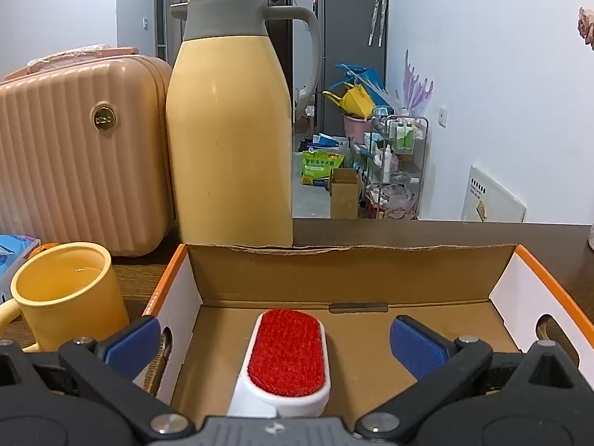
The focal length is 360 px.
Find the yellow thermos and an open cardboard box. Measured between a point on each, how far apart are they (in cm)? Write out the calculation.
Yellow thermos: pixel (228, 124), depth ≈ 34.0 cm
Open cardboard box: pixel (345, 267), depth ≈ 32.0 cm
Difference across the image ≈ 17.3 cm
Depth difference = 34.0 - 32.0 = 2.0 cm
Straight-line distance = √(difference across the image² + depth difference²) = √(17.3² + 2.0²) = 17.4 cm
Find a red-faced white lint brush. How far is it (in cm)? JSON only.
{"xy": [285, 358], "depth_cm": 21.6}
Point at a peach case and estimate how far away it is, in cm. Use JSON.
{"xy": [60, 148], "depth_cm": 33.9}
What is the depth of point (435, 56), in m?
1.623
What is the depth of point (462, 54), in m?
1.322
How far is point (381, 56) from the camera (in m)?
2.567
